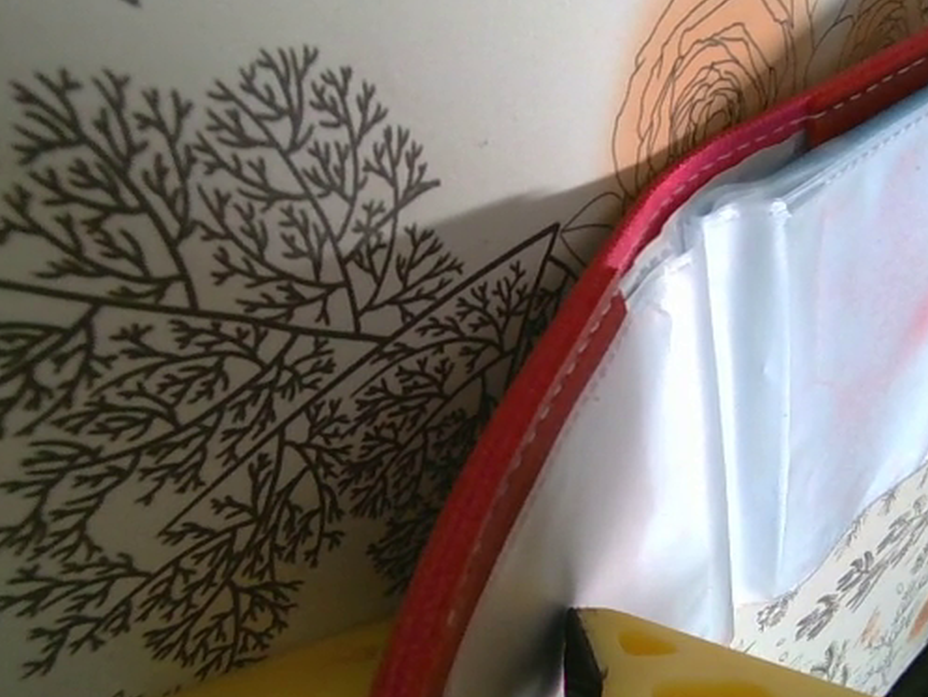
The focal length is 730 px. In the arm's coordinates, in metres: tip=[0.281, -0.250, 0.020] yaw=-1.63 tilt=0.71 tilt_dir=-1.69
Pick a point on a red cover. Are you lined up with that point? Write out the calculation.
Red cover: pixel (520, 430)
Going straight down, the gripper lands at: (502, 641)
Offset right in the picture ≈ -0.003 m
Offset up in the picture ≈ 0.037 m
Picture right, in the arm's axes = (cos(yaw), sin(yaw)) = (cos(-1.63), sin(-1.63)) = (-0.059, -0.998)
Picture up, in the arm's axes = (-sin(yaw), cos(yaw)) = (0.998, -0.059)
Move = offset right × picture right + offset up × picture up = -0.003 × (-0.059, -0.998) + 0.037 × (0.998, -0.059) = (0.037, 0.001) m
Goal = tip + move = (0.281, -0.250) + (0.037, 0.001) = (0.318, -0.249) m
Distance to move = √(0.037² + 0.001²) = 0.037 m
Lined up (within 0.02 m)? 0.037 ≥ 0.02, so no
